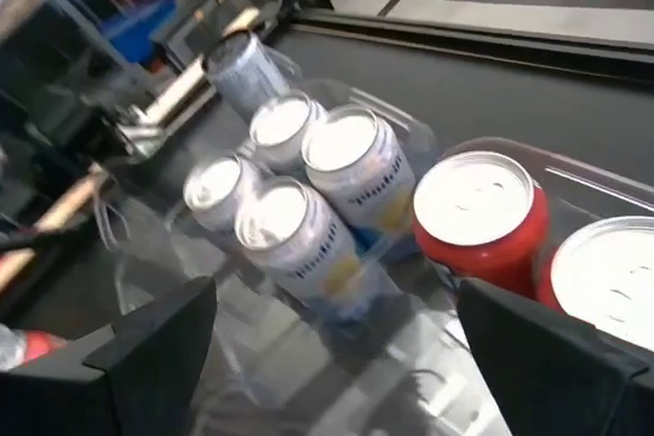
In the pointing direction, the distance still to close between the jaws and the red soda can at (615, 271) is 0.03 m.
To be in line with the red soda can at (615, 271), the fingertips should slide 0.11 m right.
